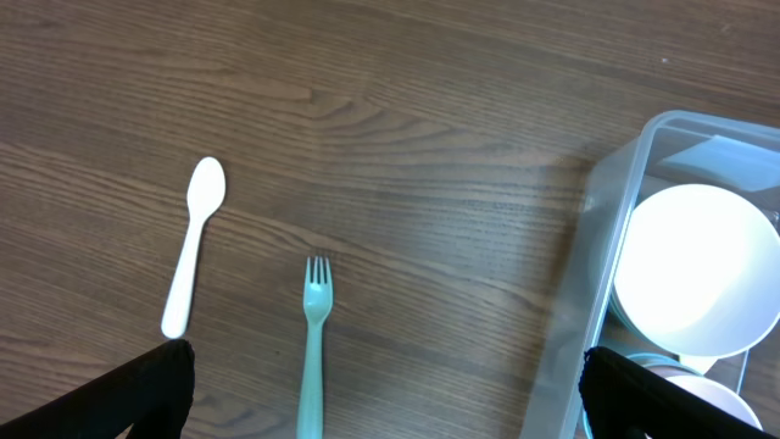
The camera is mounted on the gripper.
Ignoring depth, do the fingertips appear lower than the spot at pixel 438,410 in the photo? No
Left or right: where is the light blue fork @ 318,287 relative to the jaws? Left
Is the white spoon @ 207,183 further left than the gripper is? Yes
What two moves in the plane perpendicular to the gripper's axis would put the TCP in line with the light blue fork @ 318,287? 6.2 cm to the left / 12.7 cm down
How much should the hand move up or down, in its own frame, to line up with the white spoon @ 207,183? 5.1 cm down
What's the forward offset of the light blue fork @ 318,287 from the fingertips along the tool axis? 20.7 cm
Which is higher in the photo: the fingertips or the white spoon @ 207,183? The white spoon @ 207,183
